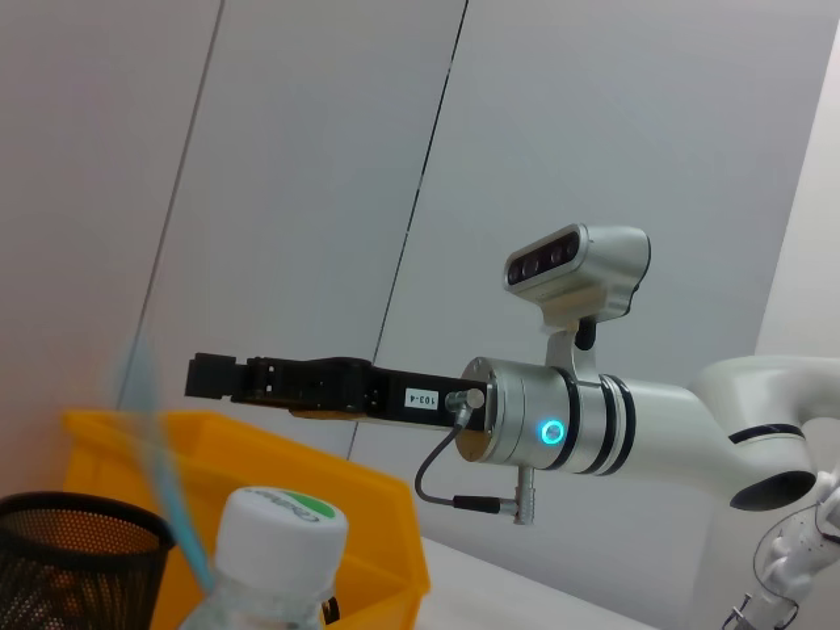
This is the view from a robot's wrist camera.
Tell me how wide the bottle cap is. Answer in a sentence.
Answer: The span of the bottle cap from edge to edge is 1.2 in.
